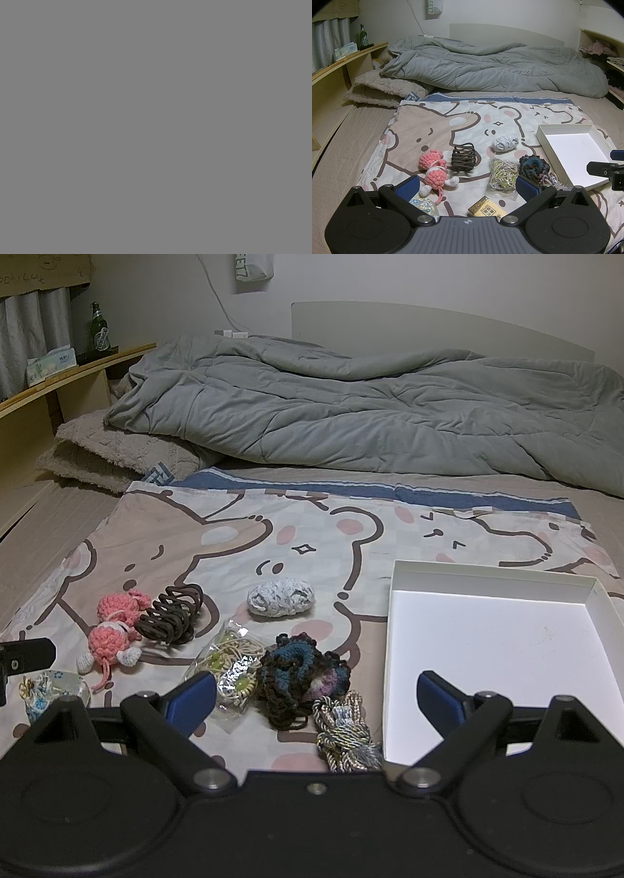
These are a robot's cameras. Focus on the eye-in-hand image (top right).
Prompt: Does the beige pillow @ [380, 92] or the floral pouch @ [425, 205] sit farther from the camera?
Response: The beige pillow

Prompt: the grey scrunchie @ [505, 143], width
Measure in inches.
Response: Approx. 1.9 in

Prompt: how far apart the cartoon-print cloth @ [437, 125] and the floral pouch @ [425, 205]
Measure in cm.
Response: Approx. 31.9 cm

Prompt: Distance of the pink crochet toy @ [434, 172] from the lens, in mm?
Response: Approx. 331 mm

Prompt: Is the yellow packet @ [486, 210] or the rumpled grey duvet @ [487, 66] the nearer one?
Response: The yellow packet

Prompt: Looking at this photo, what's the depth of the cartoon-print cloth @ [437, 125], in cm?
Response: Approx. 53.4 cm

